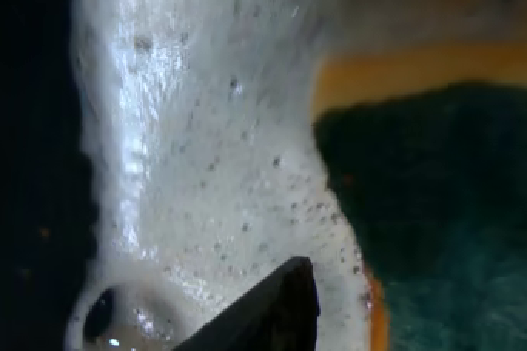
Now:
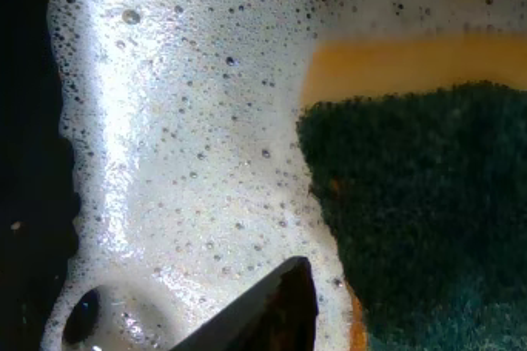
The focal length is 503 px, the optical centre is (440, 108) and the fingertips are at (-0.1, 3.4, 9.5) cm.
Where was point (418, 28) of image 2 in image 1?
[406, 43]
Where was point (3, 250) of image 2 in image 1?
[31, 253]
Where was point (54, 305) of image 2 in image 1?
[75, 302]
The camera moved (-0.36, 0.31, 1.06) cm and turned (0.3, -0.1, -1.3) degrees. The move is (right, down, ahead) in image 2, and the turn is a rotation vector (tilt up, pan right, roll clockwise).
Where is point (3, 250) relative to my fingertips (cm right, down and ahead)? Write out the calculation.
In image 1: (31, 253)
Lens distortion: small
Corrected for the turn = (31, 253) rotated by (-0.3, 0.1, 1.3) degrees = (29, 246)
Parallax in x = 29 - 3 = 26 px
Pixels from centre = 29 - 440 = -411 px
Depth = (focal length · move right - pixels from centre · move ahead) / parallax = (503 · (-0.36) - (-411) · 1.06) / 26 = (-181.08 - (-435.66)) / 26 = 254.58 / 26 = 9.8 cm
Right of the camera ≈ -8.7 cm
Down from the camera ≈ 2.8 cm
Offset = (right, down, depth) - fingertips = (-8.7, 2.8, 9.8) - (-0.1, 3.4, 9.5) = (-8.6, -0.6, 0.3) cm
Would the fingertips close on that exact spot? no
